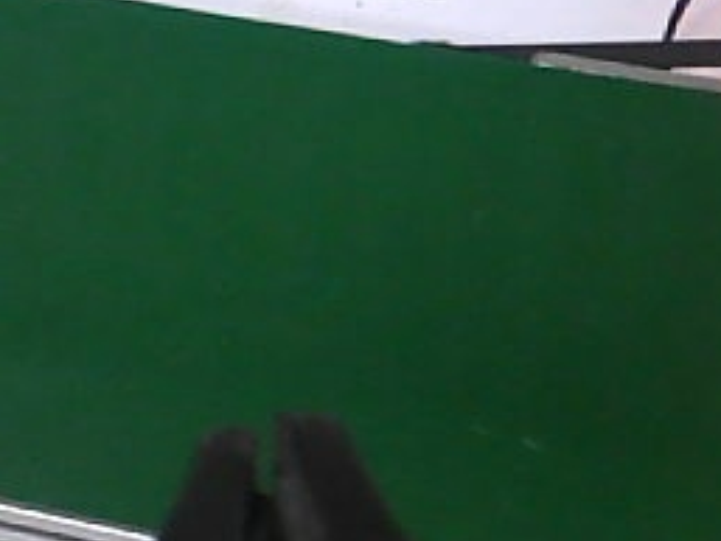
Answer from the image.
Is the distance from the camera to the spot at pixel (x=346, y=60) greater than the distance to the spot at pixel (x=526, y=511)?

Yes.

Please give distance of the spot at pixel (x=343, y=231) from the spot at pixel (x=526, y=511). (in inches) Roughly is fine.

3

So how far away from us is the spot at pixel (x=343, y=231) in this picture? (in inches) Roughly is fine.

13

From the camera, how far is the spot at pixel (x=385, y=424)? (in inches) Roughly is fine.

12

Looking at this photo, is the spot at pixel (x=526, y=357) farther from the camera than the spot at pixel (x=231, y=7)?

No.

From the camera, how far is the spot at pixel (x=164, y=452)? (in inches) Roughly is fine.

12

